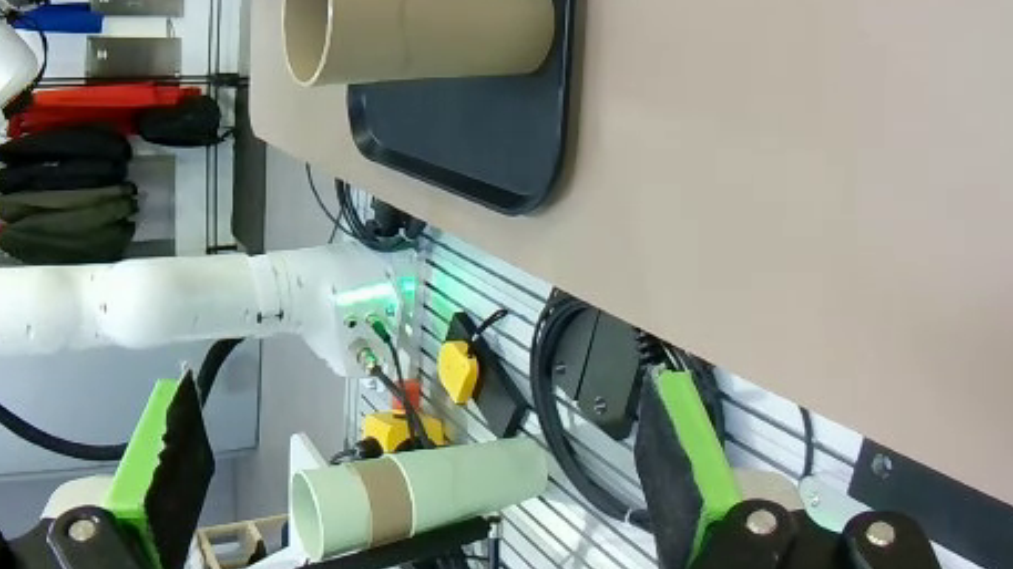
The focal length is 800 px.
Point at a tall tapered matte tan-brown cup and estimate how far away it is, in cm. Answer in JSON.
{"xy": [369, 16], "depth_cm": 43.4}
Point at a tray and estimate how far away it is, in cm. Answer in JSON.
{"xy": [482, 138], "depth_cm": 58.8}
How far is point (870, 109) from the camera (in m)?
0.305
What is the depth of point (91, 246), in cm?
389.3
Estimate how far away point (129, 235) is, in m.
4.004
